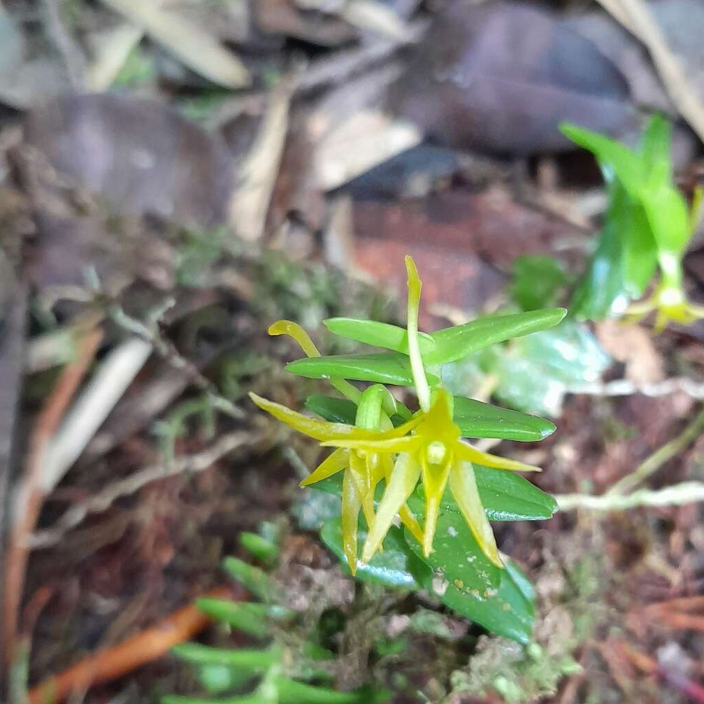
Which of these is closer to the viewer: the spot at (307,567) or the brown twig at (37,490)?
the spot at (307,567)
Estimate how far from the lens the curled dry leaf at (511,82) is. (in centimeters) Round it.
24cm
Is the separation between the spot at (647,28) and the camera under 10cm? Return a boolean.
false
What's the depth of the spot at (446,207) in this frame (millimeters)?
243mm
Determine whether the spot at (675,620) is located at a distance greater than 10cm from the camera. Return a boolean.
true
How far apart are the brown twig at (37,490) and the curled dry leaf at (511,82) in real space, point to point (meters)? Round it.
0.14m
